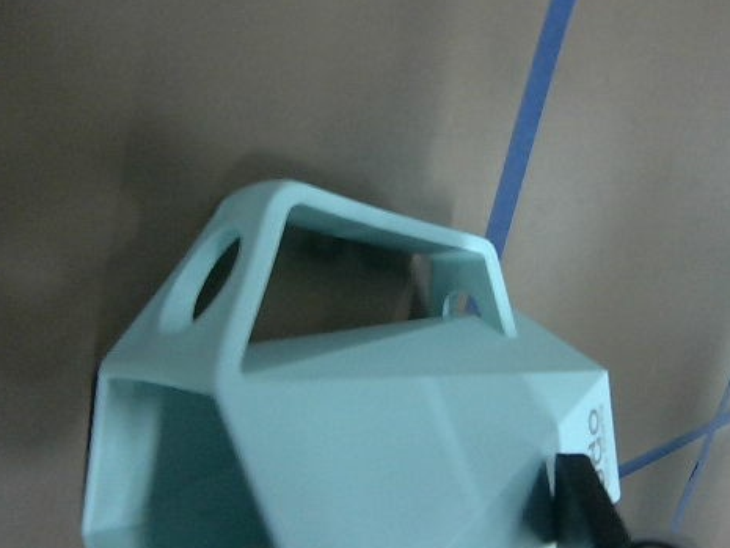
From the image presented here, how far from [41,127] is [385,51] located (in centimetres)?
7.3

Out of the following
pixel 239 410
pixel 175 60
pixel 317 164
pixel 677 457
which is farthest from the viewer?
pixel 677 457

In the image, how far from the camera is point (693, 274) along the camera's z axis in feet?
1.027

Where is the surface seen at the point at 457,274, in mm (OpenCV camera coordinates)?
(24, 0, 186)

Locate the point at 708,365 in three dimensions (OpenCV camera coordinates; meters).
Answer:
(0.179, 0.048, 0.371)

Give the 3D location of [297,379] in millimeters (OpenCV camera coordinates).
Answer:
(-11, 17, 120)

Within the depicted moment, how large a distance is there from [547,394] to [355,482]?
5.8 centimetres

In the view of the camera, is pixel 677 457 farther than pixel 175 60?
Yes

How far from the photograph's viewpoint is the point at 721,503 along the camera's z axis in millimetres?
497

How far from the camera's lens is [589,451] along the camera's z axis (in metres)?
0.167

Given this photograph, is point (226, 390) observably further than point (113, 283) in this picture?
No

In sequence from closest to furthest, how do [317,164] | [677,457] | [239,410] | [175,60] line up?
[239,410]
[175,60]
[317,164]
[677,457]

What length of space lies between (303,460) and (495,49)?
11.7 centimetres

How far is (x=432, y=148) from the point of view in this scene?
183 mm

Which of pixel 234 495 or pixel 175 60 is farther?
pixel 234 495

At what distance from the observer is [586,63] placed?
0.676 feet

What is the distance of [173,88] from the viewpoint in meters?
0.135

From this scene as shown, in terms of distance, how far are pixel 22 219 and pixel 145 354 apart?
0.031 m

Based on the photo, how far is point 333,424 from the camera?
0.120m

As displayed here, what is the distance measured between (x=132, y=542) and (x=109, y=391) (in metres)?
0.034

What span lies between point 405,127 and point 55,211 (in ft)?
0.264

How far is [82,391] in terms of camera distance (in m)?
0.152

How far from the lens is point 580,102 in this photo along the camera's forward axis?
0.696ft
